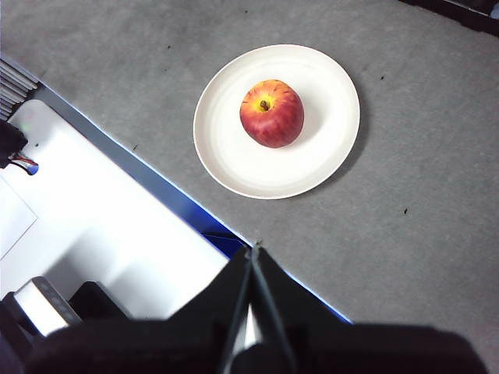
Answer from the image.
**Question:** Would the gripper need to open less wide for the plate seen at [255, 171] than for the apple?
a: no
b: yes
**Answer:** a

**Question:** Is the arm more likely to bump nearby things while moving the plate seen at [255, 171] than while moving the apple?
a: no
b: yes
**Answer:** b

